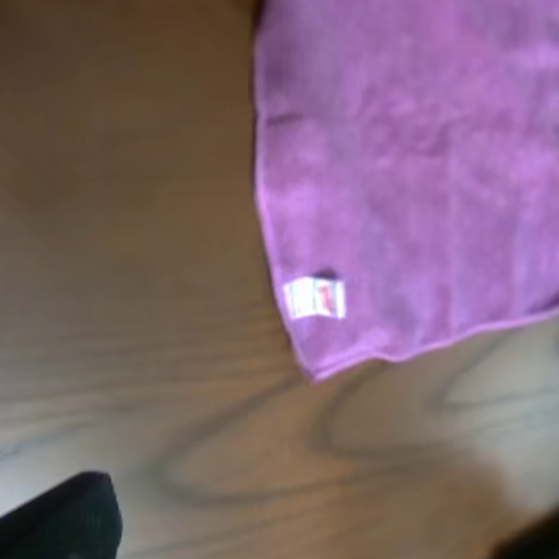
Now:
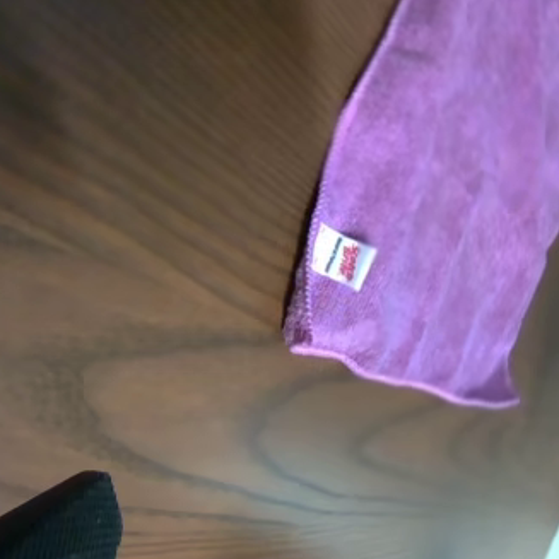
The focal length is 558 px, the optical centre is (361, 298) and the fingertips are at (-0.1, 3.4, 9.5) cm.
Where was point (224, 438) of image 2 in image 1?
[298, 456]
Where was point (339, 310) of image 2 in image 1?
[340, 333]
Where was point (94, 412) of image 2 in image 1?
[188, 487]
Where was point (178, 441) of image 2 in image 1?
[261, 474]
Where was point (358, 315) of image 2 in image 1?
[358, 330]
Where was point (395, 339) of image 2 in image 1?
[426, 311]
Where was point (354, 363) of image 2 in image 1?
[387, 354]
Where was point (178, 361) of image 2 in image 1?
[230, 430]
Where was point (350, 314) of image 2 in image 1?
[351, 332]
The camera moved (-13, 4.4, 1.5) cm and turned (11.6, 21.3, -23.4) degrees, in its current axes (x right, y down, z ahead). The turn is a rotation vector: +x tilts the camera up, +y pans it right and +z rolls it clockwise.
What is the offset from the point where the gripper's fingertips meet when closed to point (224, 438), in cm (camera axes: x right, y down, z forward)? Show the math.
In image 1: (298, 456)
Lens distortion: small
Without the rotation = (298, 456) rotated by (-11.6, -21.3, 23.4) degrees = (-46, 523)
Shift in x = -46 - 224 = -270 px
Pixels from centre = -46 - 361 = -407 px
Depth = (focal length * move right - pixels from centre * move ahead) / shift = (558 * (-13) - (-407) * 1.5) / (-270) = (-7254 - (-610.5)) / (-270) = -6643.5 / (-270) = 24.6 cm
Right of the camera = (x - centre x) * depth / focal length = (224 - 361) * 24.6 / 558 = -6.0 cm
Down from the camera = (y - centre y) * depth / focal length = (438 - 298) * 24.6 / 558 = 6.2 cm
From the fingertips = (right, down, depth) - fingertips = (-6.0, 6.2, 24.6) - (-0.1, 3.4, 9.5) = (-5.9, 2.8, 15.1) cm
Between the fingers? no
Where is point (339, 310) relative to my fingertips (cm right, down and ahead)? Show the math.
In image 1: (340, 333)
Lens distortion: small
Without the rotation = (340, 333) rotated by (-11.6, -21.3, 23.4) degrees = (80, 398)
Shift in x = 80 - 339 = -259 px
Pixels from centre = 80 - 361 = -281 px
Depth = (focal length * move right - pixels from centre * move ahead) / shift = (558 * (-13) - (-281) * 1.5) / (-259) = (-7254 - (-421.5)) / (-259) = -6832.5 / (-259) = 26.4 cm
Right of the camera = (x - centre x) * depth / focal length = (339 - 361) * 26.4 / 558 = -1.0 cm
Down from the camera = (y - centre y) * depth / focal length = (310 - 298) * 26.4 / 558 = 0.6 cm
From the fingertips = (right, down, depth) - fingertips = (-1.0, 0.6, 26.4) - (-0.1, 3.4, 9.5) = (-0.9, -2.8, 16.9) cm
Between the fingers? no
